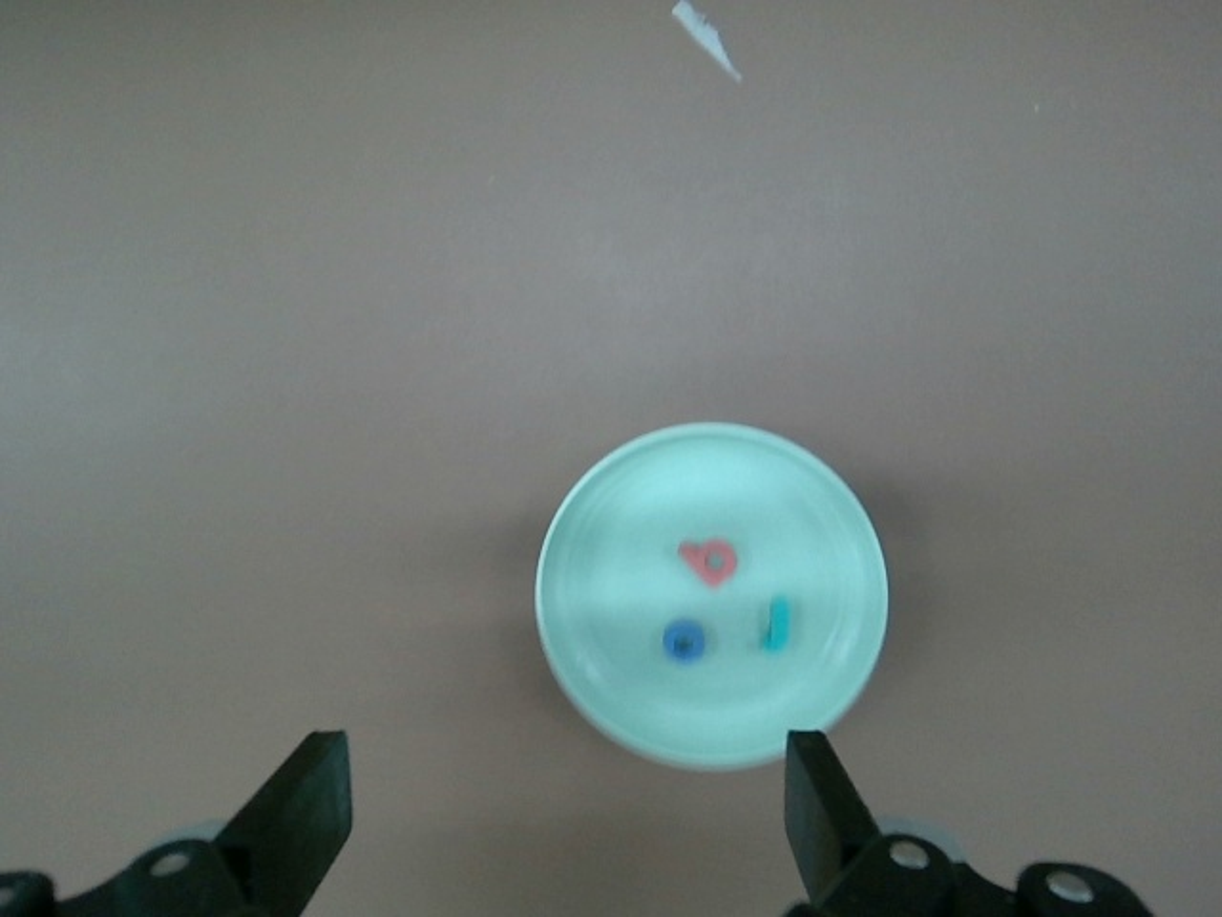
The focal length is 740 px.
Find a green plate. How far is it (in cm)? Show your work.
Position in the image: (711, 587)
Opposite edges: (537, 597), (886, 597)
Apparent size = 886 - 537 = 349 px
True size ≈ 19.5 cm
Depth = focal length × true size / apparent size = 740 × 19.5 / 349 = 41.3 cm
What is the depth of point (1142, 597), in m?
0.420
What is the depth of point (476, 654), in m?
0.458
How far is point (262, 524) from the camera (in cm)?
46.0
